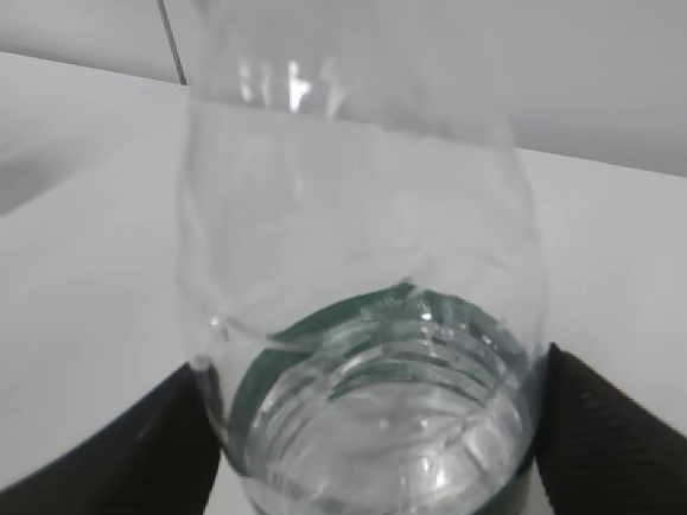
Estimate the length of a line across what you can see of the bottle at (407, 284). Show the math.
Physical size ≈ 17.1 cm
Opposite edges: (179, 284), (545, 284)
Size in pixels = 545 − 179 = 366 px
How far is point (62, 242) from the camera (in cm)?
31.5
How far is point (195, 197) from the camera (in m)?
0.345
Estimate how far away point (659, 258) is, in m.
0.263
